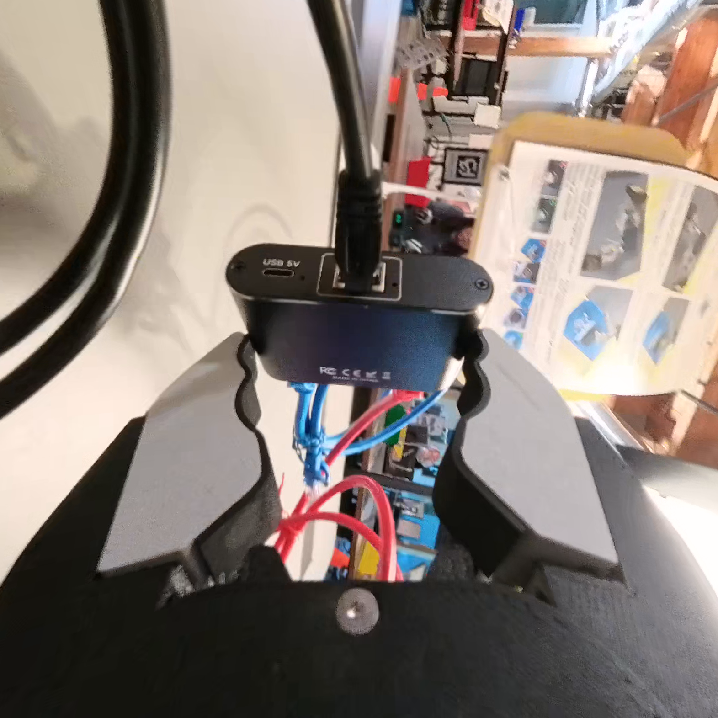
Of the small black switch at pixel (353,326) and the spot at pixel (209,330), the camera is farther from the spot at pixel (209,330).
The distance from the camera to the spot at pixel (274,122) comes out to 0.228 meters.
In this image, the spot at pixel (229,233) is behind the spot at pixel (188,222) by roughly 0.032 meters.
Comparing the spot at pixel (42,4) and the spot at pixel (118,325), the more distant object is the spot at pixel (118,325).
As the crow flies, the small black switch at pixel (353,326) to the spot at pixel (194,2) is 0.159 meters.
